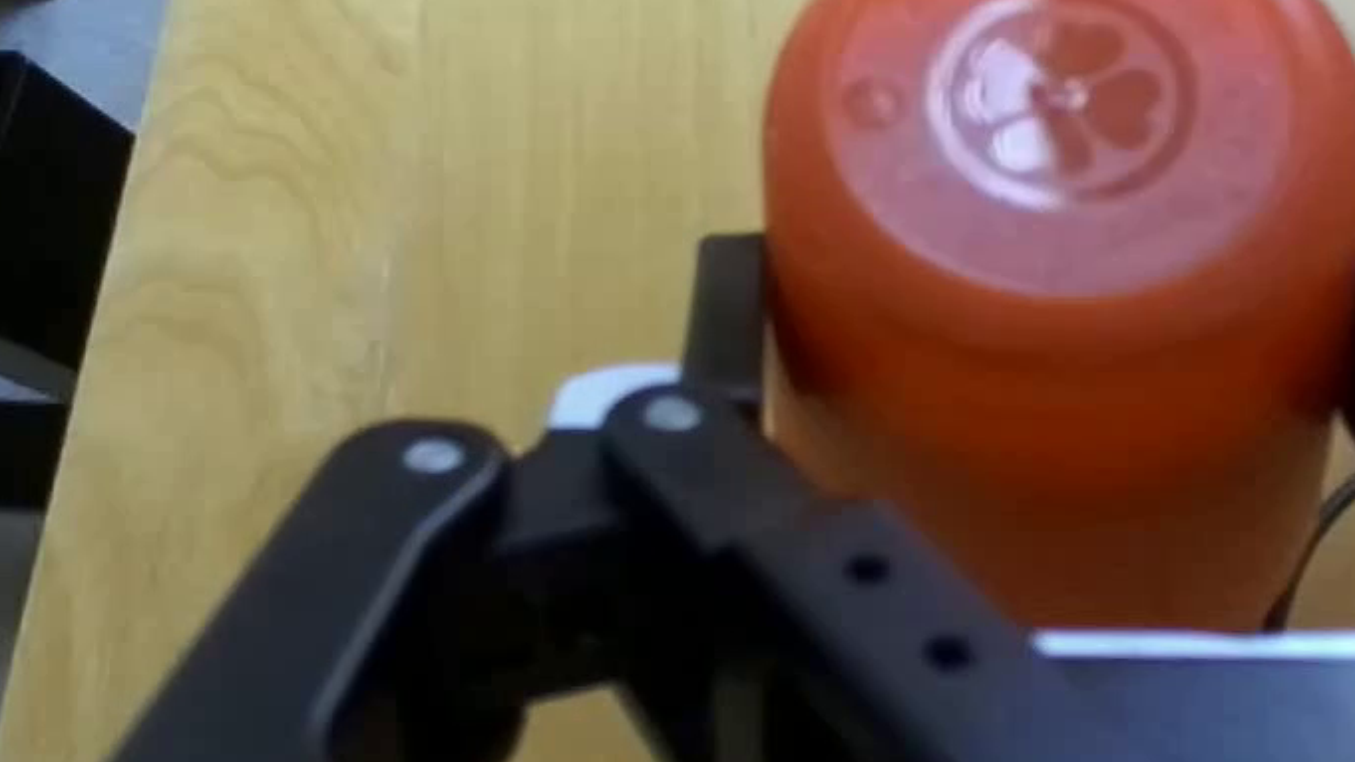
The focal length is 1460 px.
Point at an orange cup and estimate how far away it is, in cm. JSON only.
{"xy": [1065, 138], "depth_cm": 13.1}
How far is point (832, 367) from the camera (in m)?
0.14
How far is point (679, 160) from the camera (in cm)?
29.5
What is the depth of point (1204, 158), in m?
0.13
